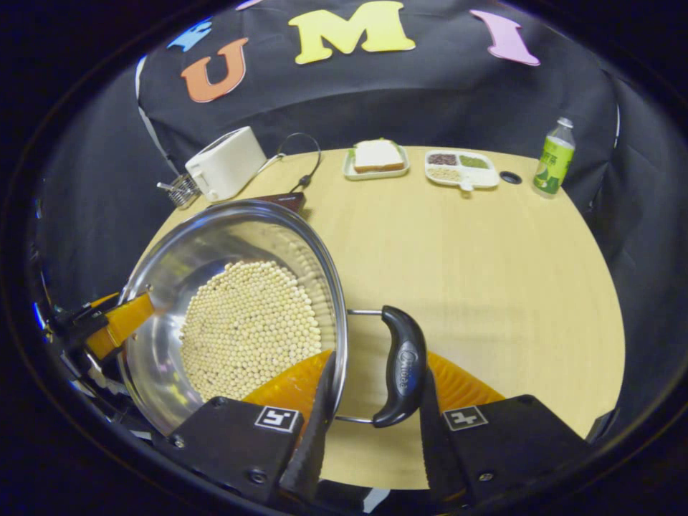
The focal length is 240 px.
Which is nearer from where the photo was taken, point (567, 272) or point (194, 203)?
point (567, 272)

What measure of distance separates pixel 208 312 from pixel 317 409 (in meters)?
0.216

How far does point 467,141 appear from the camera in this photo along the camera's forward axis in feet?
1.881

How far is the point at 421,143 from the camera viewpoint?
0.632m

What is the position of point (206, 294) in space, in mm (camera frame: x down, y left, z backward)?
(49, 171, -244)

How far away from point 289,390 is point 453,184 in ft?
1.496

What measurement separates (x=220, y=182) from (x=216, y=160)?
0.225 feet

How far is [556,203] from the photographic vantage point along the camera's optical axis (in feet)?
1.025

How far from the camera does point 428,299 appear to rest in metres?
0.273

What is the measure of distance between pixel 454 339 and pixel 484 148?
2.303ft

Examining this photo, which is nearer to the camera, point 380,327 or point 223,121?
point 380,327

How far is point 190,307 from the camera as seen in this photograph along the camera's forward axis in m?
0.238

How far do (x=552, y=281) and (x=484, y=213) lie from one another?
0.588 feet

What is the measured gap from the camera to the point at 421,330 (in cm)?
11.4

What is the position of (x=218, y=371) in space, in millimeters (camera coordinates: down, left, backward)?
(129, 133, -184)

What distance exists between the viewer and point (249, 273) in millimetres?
246

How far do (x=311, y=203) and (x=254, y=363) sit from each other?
375 mm

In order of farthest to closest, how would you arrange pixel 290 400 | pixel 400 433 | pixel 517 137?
pixel 517 137
pixel 400 433
pixel 290 400

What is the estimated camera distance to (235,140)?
514 millimetres

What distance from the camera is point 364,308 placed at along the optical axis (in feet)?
0.942

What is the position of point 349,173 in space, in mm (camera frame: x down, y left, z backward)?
(-222, -8, -500)

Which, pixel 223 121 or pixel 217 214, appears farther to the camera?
pixel 223 121

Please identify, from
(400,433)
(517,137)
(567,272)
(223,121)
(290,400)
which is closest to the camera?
(290,400)
